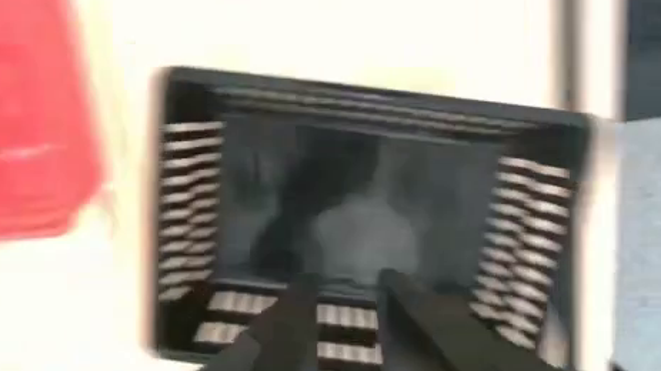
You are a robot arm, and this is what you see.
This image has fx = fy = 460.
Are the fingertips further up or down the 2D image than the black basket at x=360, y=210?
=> down
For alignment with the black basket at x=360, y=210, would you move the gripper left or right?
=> right
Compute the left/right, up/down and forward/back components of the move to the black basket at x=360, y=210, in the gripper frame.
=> right by 2.1 centimetres, then down by 3.3 centimetres, then forward by 14.3 centimetres
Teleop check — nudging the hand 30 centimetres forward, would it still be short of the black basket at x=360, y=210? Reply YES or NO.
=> NO
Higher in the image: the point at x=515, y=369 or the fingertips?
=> the fingertips
